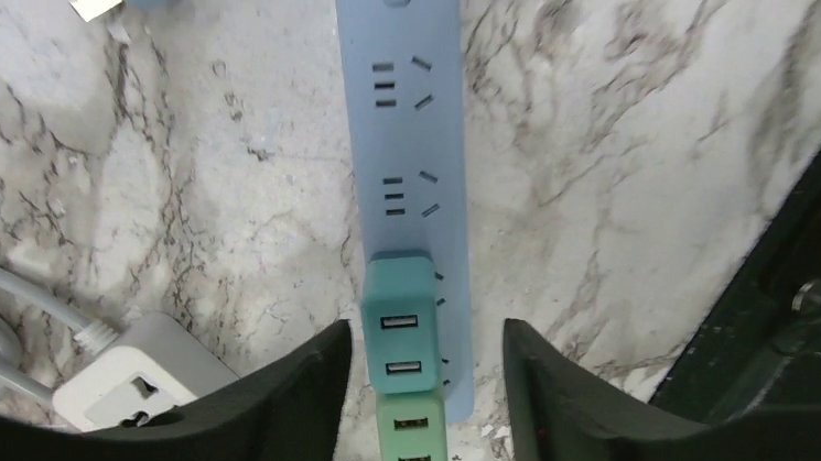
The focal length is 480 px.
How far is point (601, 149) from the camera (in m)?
0.227
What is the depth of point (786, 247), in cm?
25.7
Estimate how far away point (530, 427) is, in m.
0.110
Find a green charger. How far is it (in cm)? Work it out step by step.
Position in the image: (409, 413)
Edge pixels: (380, 438), (446, 433)
Size in pixels = √((446 - 380)² + (438 - 433)²) = 66 px
Physical size ≈ 2.4 cm
Distance = focal length × physical size / size in pixels = 480 × 2.4 / 66 = 17.5 cm
